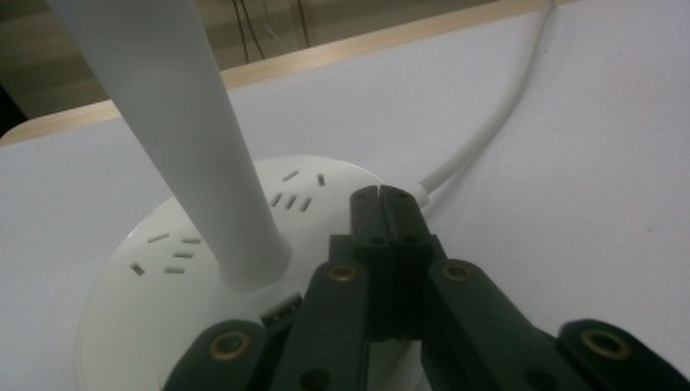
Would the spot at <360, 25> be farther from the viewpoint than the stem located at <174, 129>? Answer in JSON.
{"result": true}
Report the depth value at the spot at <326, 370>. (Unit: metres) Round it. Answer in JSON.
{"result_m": 0.05}
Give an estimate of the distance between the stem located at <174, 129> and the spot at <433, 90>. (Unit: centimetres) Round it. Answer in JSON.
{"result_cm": 20}
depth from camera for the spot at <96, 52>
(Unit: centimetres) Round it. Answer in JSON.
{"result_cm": 6}
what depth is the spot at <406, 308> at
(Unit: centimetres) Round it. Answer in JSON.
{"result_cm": 8}
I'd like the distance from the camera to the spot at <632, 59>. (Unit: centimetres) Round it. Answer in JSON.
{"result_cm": 23}
